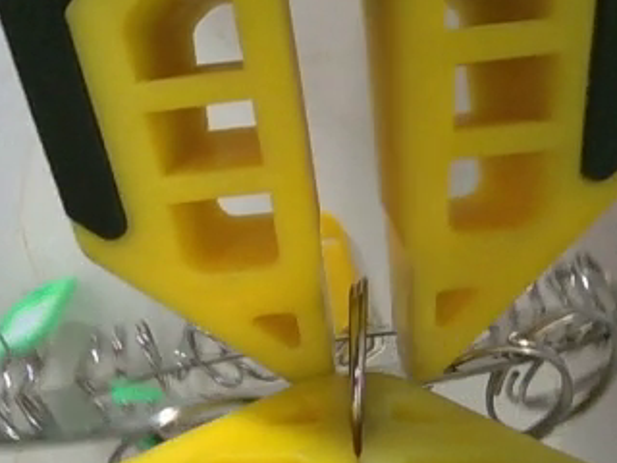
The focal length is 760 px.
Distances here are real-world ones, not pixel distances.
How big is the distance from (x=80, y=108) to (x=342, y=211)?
19.2cm

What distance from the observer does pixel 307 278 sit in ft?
0.28

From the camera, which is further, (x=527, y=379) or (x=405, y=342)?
(x=527, y=379)

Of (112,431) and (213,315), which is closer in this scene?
(213,315)

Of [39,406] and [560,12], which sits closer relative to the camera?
[560,12]

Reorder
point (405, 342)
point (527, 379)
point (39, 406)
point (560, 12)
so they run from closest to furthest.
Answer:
point (560, 12)
point (405, 342)
point (39, 406)
point (527, 379)

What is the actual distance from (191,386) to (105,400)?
2.6cm

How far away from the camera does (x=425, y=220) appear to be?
0.269 ft

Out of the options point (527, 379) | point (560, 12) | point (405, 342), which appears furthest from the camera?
point (527, 379)

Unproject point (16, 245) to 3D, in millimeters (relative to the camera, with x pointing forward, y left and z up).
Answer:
(242, 91, -4)

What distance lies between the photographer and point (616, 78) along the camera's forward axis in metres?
0.07

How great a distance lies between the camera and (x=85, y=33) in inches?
2.77

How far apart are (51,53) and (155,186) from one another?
0.02 meters

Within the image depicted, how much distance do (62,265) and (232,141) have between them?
17.6 cm

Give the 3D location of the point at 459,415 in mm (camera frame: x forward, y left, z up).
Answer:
(80, -16, -19)

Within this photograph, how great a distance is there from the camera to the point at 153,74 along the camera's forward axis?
7.5 cm

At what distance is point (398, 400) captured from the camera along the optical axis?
0.09m

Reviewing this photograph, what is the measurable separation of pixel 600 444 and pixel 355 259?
107mm

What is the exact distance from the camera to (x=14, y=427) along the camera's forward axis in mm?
232

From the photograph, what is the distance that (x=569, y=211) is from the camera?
83 millimetres

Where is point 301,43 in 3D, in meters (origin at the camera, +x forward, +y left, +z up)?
(0.270, 0.002, 0.068)

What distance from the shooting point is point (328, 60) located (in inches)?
10.67
